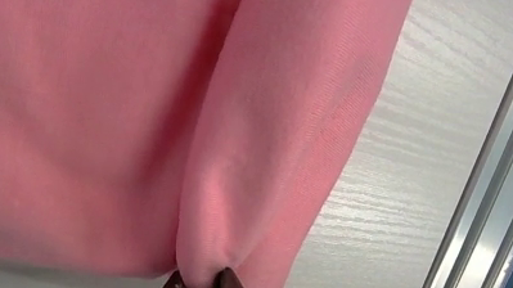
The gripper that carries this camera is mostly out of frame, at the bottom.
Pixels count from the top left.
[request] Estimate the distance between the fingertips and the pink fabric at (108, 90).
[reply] ~60 millimeters
